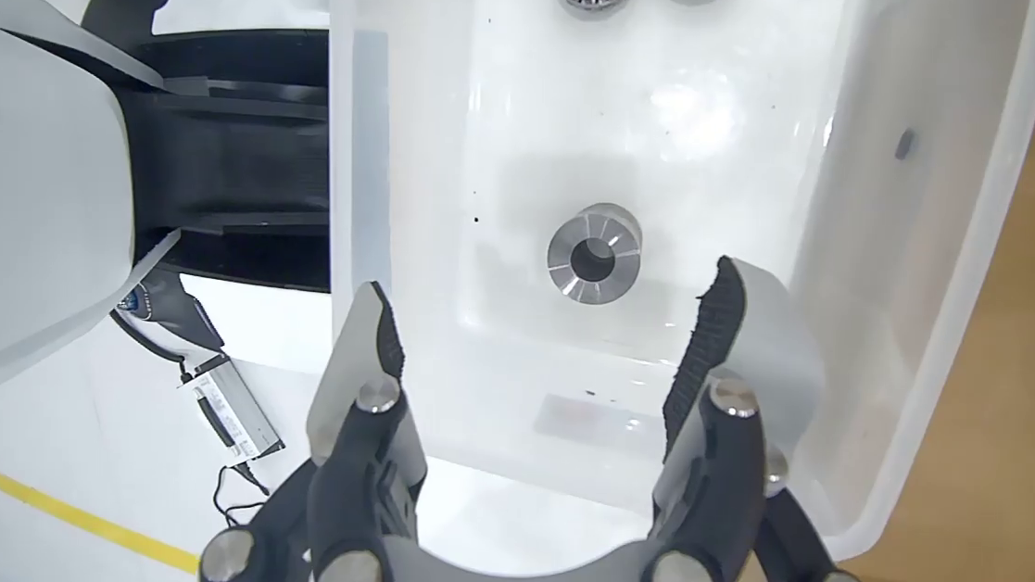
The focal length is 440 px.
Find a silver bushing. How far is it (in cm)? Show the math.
Position in the image: (593, 264)
Edge pixels: (548, 253), (639, 253)
Span in the image = 639 - 548 = 91 px
Actual span: about 3.7 cm
Distance = focal length * actual span / span in the image = 440 * 3.7 / 91 = 17.9 cm
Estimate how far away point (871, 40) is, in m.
0.170
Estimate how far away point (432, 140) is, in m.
0.232
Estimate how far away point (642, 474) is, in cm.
16.6
